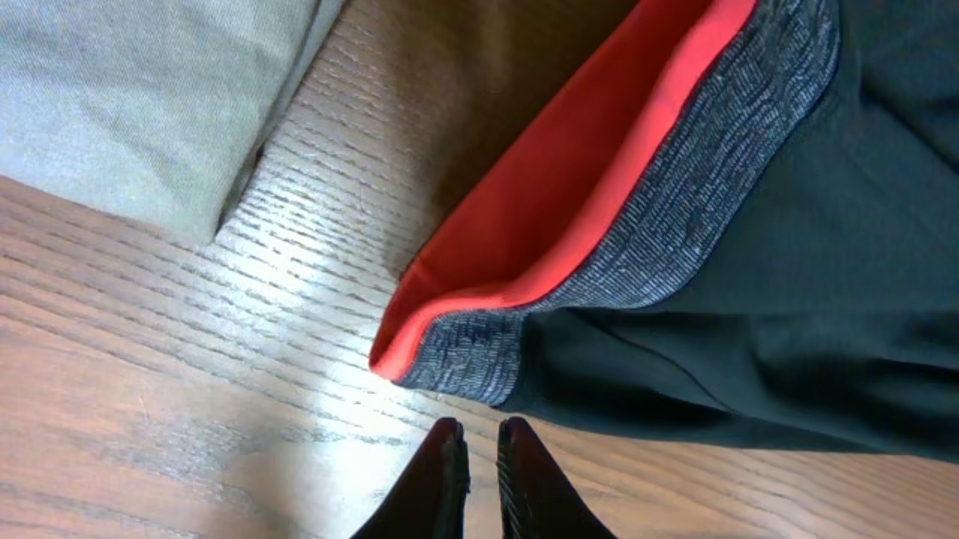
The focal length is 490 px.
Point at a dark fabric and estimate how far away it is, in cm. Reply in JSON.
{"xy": [767, 80], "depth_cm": 13.3}
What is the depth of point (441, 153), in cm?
15.3
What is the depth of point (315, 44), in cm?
12.2
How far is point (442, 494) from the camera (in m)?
0.067
